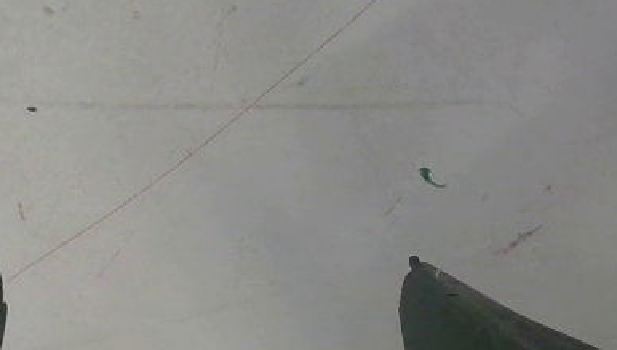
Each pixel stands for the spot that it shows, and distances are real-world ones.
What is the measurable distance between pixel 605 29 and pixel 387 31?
0.094 m

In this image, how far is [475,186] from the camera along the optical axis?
0.957ft

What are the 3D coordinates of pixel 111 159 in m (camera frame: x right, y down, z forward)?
(-0.075, -0.006, 0.255)

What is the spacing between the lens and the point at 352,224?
279mm

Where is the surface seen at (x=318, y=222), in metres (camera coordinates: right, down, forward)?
(0.003, 0.019, 0.275)

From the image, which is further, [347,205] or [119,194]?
[347,205]

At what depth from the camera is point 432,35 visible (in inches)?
11.29

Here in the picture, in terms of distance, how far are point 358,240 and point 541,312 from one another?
0.084m

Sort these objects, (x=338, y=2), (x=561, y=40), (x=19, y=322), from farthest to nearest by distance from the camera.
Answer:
(x=561, y=40), (x=338, y=2), (x=19, y=322)

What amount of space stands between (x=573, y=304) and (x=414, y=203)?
8.1cm

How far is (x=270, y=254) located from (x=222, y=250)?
19 mm

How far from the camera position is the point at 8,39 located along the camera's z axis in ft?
0.805

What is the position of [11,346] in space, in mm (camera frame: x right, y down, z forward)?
(-112, 65, 246)

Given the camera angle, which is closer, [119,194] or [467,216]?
[119,194]

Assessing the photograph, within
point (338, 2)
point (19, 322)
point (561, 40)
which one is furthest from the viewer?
point (561, 40)

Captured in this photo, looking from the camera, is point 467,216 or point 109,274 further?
point 467,216

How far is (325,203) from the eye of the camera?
0.276m

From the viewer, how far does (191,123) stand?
0.263m

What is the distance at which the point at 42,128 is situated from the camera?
0.249 m

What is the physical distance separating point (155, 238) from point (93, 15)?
8.8 centimetres

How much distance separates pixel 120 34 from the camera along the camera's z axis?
256 millimetres

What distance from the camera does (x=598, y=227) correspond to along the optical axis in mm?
305
